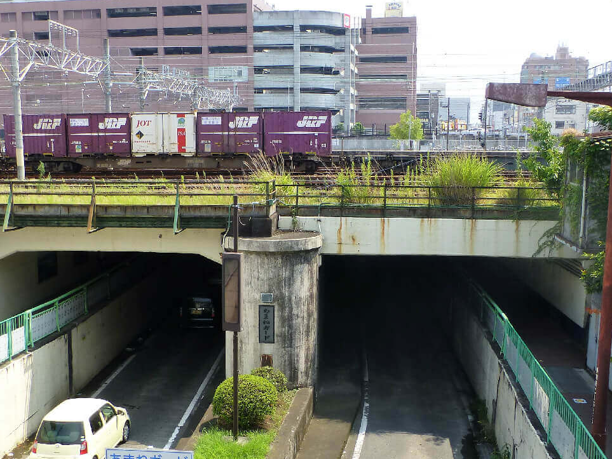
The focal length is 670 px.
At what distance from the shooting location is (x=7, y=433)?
566 inches

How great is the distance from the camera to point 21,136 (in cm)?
2130

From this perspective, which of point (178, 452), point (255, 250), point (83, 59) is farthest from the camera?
point (83, 59)

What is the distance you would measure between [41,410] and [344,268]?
19061mm

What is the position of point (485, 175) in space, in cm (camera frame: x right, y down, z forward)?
(481, -145, 1858)

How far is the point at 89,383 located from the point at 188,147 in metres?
16.9

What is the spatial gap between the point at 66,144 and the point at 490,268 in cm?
2131

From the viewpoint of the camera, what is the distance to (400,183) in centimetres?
2036

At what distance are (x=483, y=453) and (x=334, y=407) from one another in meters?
3.79

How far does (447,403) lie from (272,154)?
18.2 m

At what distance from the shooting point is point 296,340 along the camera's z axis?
51.9 ft

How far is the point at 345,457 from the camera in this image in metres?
14.1

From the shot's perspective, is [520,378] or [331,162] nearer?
[520,378]

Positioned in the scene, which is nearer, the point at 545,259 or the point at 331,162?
the point at 545,259

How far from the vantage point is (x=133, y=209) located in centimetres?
1716

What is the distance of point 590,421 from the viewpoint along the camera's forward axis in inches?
486

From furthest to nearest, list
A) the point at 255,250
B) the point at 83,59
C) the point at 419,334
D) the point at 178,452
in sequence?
the point at 83,59, the point at 419,334, the point at 255,250, the point at 178,452

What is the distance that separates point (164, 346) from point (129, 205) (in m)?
6.97

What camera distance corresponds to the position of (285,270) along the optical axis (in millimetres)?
15762

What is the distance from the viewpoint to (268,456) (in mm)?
11820

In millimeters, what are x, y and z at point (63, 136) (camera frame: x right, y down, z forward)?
(-12284, -4696, 33505)

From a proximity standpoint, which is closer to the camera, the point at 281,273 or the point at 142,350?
the point at 281,273

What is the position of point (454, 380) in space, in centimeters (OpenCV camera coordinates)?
(432, 442, 1987)
